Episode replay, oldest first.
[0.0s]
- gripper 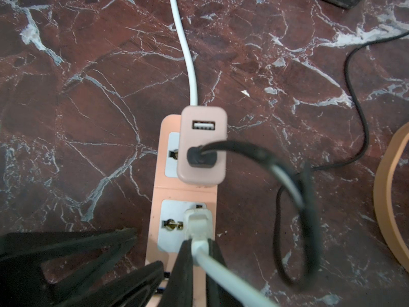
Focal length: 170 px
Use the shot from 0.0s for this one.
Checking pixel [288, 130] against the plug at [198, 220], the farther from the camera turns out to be pixel [288, 130].
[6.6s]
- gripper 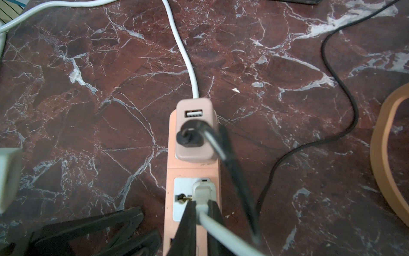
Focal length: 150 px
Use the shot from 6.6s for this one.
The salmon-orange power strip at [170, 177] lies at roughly 137 millimeters from the camera.
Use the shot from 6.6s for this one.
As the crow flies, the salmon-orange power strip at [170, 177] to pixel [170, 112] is 79 millimeters.
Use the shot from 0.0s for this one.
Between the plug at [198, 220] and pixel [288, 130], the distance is 122 millimeters.
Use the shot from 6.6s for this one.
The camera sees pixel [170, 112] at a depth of 185 millimeters.
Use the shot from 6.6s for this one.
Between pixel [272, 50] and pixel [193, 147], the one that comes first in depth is pixel [193, 147].
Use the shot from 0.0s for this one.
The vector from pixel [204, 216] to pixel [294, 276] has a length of 103 millimeters.
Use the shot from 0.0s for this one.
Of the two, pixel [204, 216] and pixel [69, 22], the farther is pixel [69, 22].
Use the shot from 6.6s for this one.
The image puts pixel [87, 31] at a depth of 245 millimeters.
